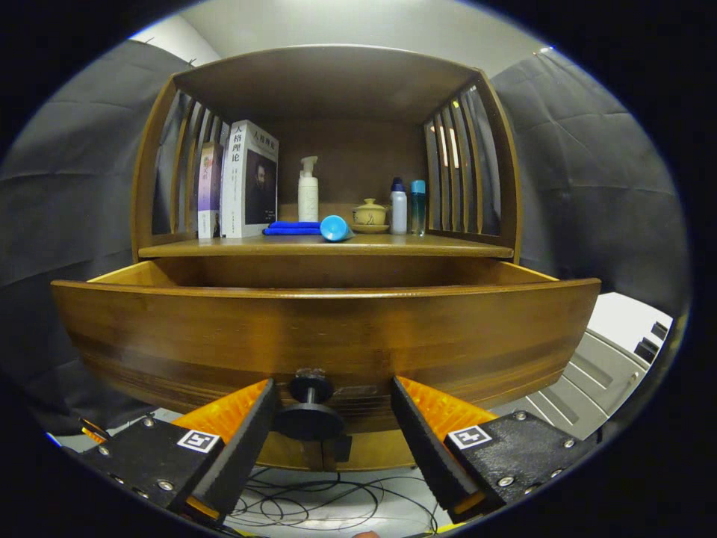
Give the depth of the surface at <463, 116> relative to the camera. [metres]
about 0.353 metres

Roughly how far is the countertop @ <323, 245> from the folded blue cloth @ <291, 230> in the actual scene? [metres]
about 0.213 metres

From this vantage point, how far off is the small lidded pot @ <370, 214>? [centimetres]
about 49.8 centimetres

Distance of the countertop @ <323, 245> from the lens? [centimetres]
about 27.3 centimetres

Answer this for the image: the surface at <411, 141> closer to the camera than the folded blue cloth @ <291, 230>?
no

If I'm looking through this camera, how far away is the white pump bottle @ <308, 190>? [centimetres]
about 49.9 centimetres

